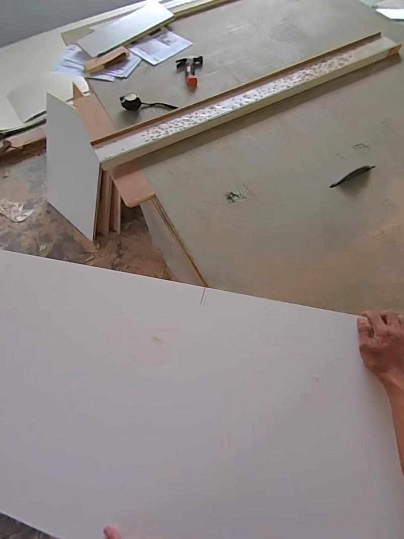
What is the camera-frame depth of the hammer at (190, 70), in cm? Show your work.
Edge pixels: (191, 57), (191, 89)
Physical size parallel to the image plane ≈ 11.9 cm
Apparent size = 89 − 57 = 32 px
Focal length ≈ 300 px
Distance from the camera = focal length × physical size / apparent size = 300 × 11.9 / 32 = 111.6 cm
